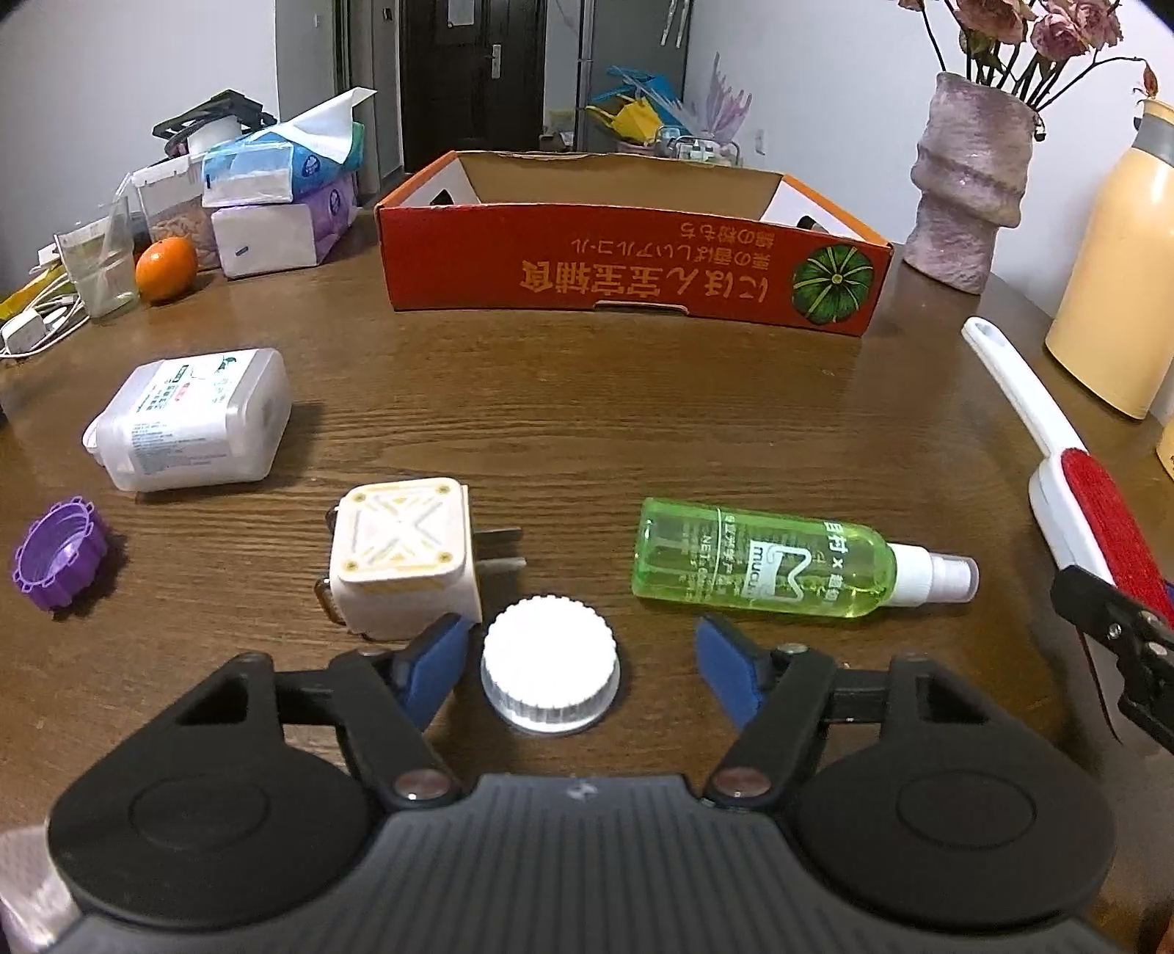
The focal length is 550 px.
Does the right half of the photo contain less or more of the green spray bottle at (764,561) than the left half?
=> more
Suppose the robot spins its wrist half a turn around the camera's viewing axis. Would the green spray bottle at (764,561) then appear right or left of the orange at (166,268)?
=> left
A list sorted from nearest to farthest from the camera puts the cream plug adapter before the orange at (166,268). Is that order correct or wrong?
=> correct
If they were exactly equal in size, which would fill less of the frame: the green spray bottle at (764,561) or the orange at (166,268)?
=> the orange
If the photo were read like a map with north at the top, which of the orange at (166,268) or the white ribbed cap at (549,675) would be further north?
=> the orange
If the column index for the orange at (166,268) were accidentally copied from the cream plug adapter, would it be too large or too small, with columns numbered left to right?
=> too large
